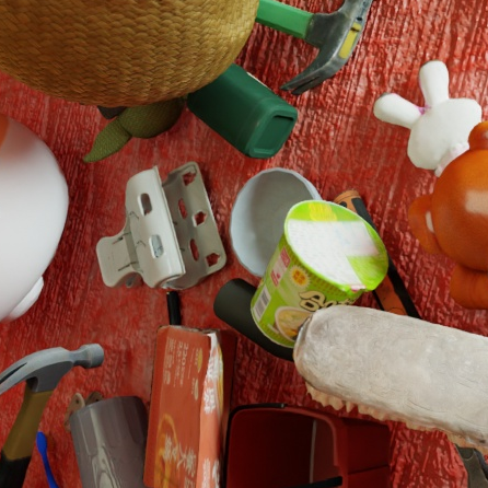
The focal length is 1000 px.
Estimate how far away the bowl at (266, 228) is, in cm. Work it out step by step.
Edge pixels: (300, 174), (236, 258)
Real size ≈ 10.2 cm
Size in the image = sqrt((300 - 236)^2 + (258 - 174)^2) = 106 px
Depth = focal length * real size / size in the image = 1000 * 10.2 / 106 = 96.2 cm
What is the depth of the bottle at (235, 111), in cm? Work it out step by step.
Edge pixels: (195, 90), (277, 153)
Real size ≈ 10.2 cm
Size in the image = sqrt((277 - 195)^2 + (153 - 90)^2) = 103 px
Depth = focal length * real size / size in the image = 1000 * 10.2 / 103 = 99.0 cm
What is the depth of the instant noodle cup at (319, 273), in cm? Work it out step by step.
Edge pixels: (344, 206), (286, 347)
Real size ≈ 13.3 cm
Size in the image = sqrt((344 - 286)^2 + (347 - 206)^2) = 152 px
Depth = focal length * real size / size in the image = 1000 * 13.3 / 152 = 87.5 cm
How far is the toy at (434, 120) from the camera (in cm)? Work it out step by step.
Edge pixels: (380, 96), (441, 174)
Real size ≈ 8.6 cm
Size in the image = sqrt((441 - 380)^2 + (174 - 96)^2) = 99 px
Depth = focal length * real size / size in the image = 1000 * 8.6 / 99 = 86.9 cm
